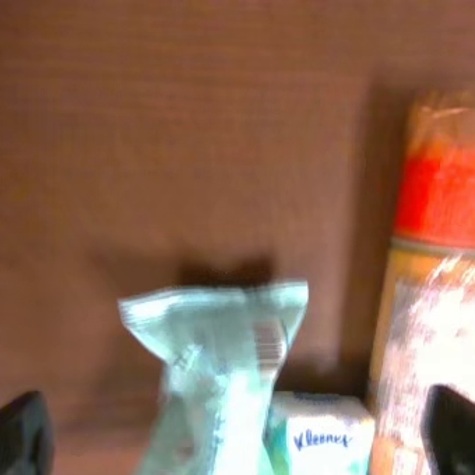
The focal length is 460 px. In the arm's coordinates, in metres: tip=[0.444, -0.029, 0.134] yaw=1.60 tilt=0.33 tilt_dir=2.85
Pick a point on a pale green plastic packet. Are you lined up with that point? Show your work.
Pale green plastic packet: pixel (218, 333)
Where the gripper would land: (212, 288)
Offset right in the image ≈ 0.002 m
Offset up in the image ≈ -0.018 m
Image right, in the arm's axes = (cos(yaw), sin(yaw)) = (cos(1.60), sin(1.60)) = (-0.029, 1.000)
Image up, in the arm's axes = (-sin(yaw), cos(yaw)) = (-1.000, -0.029)
Move = offset right × image right + offset up × image up = 0.002 × (-0.029, 1.000) + (-0.018) × (-1.000, -0.029) = (0.018, 0.003) m
Target = tip + move = (0.444, -0.029) + (0.018, 0.003) = (0.462, -0.026) m
Length of the move = √(0.018² + 0.003²) = 0.018 m
Lined up (within 0.02 m)? 0.018 < 0.02, so yes
